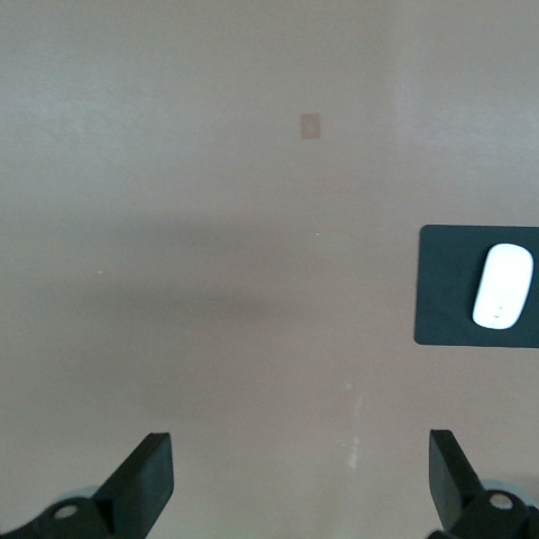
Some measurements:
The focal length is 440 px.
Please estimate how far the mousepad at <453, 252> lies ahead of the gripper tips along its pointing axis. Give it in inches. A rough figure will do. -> About 16 inches, forward only.
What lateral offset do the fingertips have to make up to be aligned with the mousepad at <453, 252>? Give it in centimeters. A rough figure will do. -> Roughly 17 centimeters to the right.
